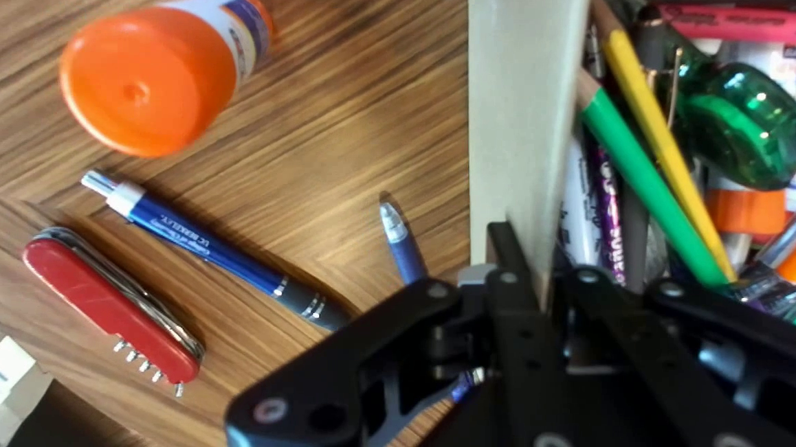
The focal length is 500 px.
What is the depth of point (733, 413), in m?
0.07
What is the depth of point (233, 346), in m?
0.25
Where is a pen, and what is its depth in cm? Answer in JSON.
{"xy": [130, 201], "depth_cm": 19.8}
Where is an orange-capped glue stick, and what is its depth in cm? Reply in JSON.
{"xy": [158, 62], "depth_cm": 9.6}
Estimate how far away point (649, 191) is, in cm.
15.8
